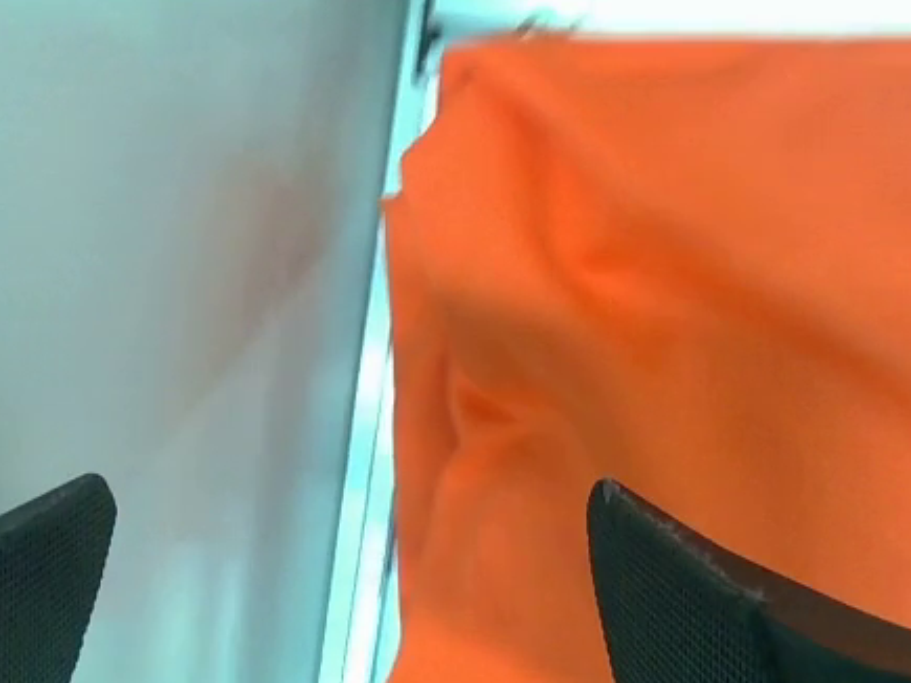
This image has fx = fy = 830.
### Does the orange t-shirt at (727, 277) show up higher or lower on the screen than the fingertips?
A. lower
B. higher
B

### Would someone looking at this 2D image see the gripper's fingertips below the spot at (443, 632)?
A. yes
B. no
B

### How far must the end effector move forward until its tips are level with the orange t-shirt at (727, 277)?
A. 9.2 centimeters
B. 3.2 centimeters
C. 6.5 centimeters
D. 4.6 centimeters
C

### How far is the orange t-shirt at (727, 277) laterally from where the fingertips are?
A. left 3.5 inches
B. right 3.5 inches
B

